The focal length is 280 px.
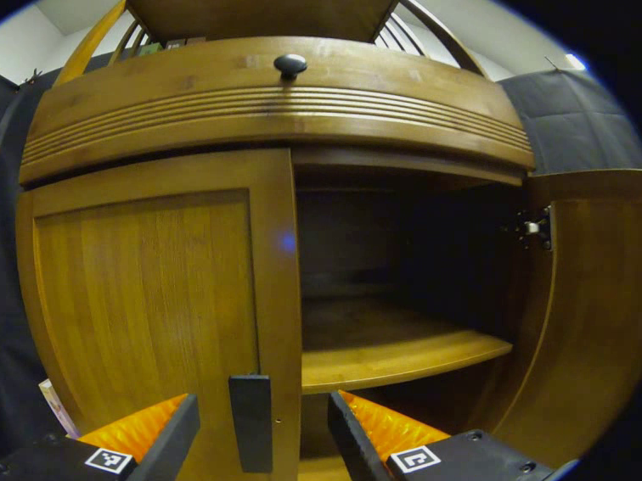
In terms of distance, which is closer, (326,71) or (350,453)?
(350,453)

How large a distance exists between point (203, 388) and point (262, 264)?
0.14 metres

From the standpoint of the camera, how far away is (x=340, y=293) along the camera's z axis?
1.764ft

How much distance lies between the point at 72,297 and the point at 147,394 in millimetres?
129

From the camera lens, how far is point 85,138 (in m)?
0.16

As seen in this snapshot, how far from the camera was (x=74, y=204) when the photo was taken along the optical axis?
0.16 m

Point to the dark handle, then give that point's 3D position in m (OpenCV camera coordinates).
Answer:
(250, 422), at (-0.046, 0.158, 0.159)

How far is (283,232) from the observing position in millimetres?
200

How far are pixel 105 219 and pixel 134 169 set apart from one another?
0.05 m

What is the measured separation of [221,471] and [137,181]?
36.8 cm

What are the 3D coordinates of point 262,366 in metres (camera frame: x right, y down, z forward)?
(-0.043, 0.116, 0.194)

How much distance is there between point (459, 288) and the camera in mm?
367

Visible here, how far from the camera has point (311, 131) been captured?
0.646 feet

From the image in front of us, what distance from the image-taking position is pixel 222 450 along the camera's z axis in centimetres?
19.0

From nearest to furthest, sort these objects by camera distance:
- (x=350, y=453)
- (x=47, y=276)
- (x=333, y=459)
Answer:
(x=350, y=453)
(x=47, y=276)
(x=333, y=459)

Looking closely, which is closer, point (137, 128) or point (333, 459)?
point (137, 128)

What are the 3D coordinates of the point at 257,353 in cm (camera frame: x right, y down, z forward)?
(-4.8, 10.3, 19.6)

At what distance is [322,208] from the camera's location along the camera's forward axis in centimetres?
54.2
